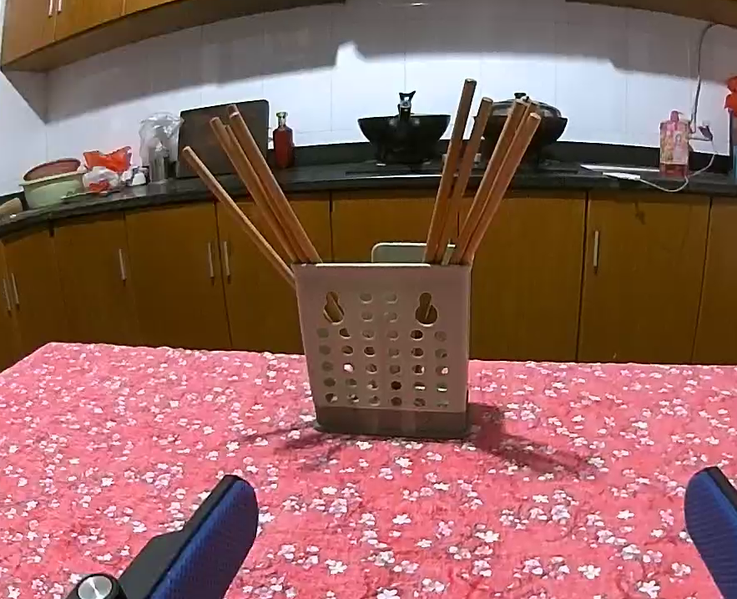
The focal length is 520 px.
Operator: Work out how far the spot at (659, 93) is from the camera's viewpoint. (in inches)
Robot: 68.1 inches
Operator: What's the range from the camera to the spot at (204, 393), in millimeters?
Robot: 501 millimeters
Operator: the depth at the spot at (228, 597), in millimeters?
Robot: 249 millimeters
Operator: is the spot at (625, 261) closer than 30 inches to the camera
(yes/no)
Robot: no
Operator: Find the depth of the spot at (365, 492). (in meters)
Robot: 0.338 meters
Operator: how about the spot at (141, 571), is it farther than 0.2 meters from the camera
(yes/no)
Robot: no
